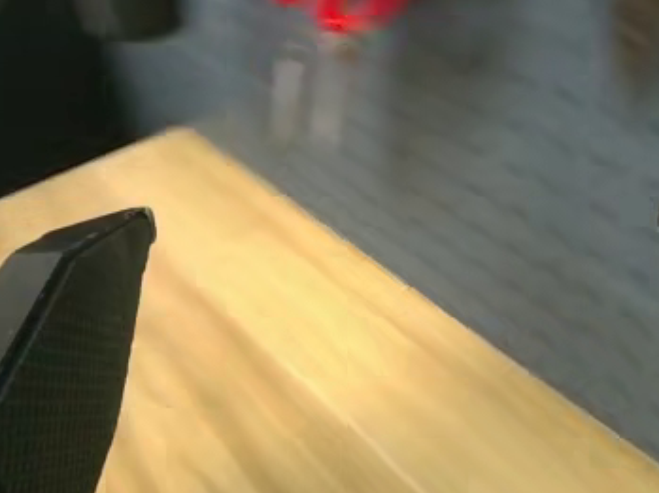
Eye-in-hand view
How far is the counter at pixel x=308, y=431 from where the picture was taken?
Answer: About 40.6 centimeters from the camera.
Work out how far the surface at x=331, y=405 is from the camera's viewpoint.
Answer: Close to 41.7 centimeters.
depth from camera for the surface at x=588, y=435
Answer: Approximately 38.5 centimeters.
At what distance from the camera does the surface at x=399, y=484 appear?
Answer: Looks like 37.6 centimeters.
Where along the depth axis is the surface at x=431, y=420, counting from the camera?
Answer: I'd estimate 40.2 centimeters.
